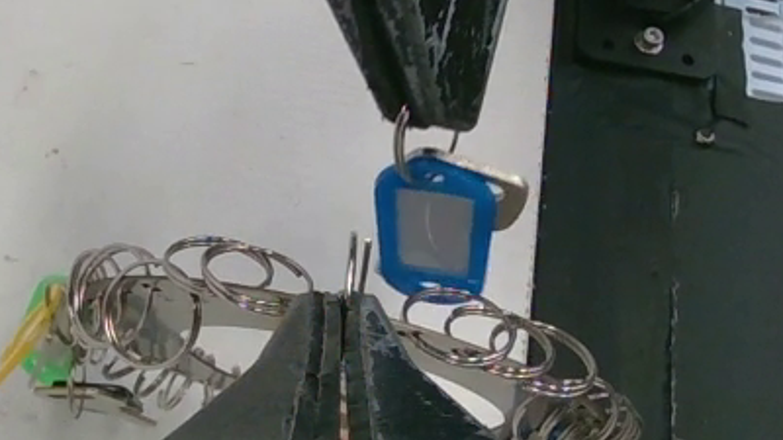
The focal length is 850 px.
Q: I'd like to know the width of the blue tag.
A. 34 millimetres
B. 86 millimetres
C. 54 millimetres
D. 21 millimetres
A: D. 21 millimetres
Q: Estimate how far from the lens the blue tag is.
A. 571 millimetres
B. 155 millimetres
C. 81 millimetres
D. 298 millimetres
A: B. 155 millimetres
